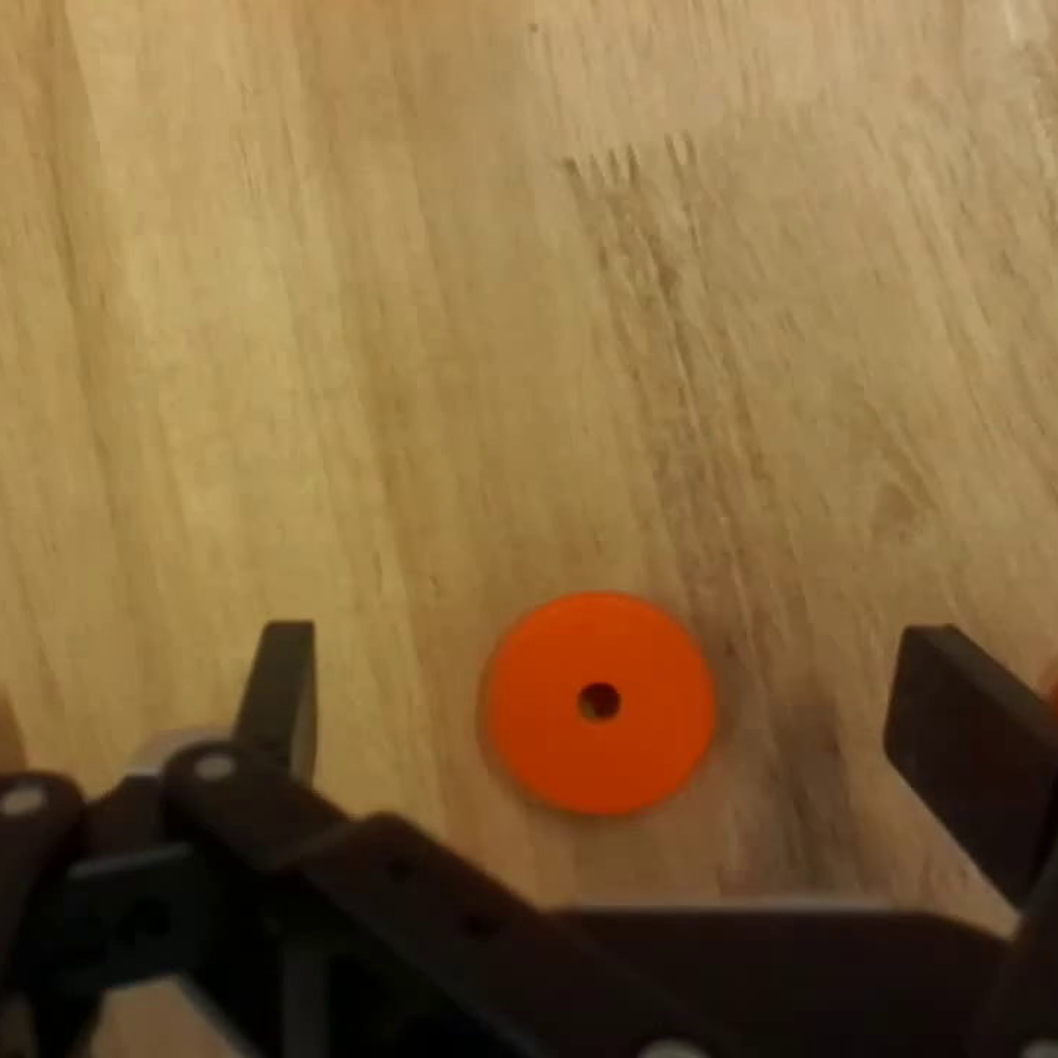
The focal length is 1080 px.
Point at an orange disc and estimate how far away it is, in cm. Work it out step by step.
Position in the image: (600, 685)
Opposite edges: (487, 703), (713, 703)
Size in pixels = 713 - 487 = 226 px
Real size ≈ 3.7 cm
Depth = focal length × real size / size in pixels = 1080 × 3.7 / 226 = 17.7 cm
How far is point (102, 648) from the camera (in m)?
0.193
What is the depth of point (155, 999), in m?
0.193
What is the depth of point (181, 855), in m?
0.111
